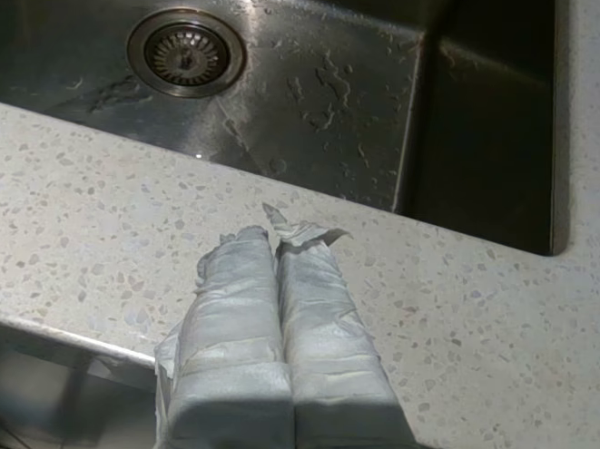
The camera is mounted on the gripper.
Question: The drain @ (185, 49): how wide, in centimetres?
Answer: About 11.6 centimetres, judging by the image.

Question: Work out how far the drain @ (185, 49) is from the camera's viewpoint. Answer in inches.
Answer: Roughly 23.2 inches.

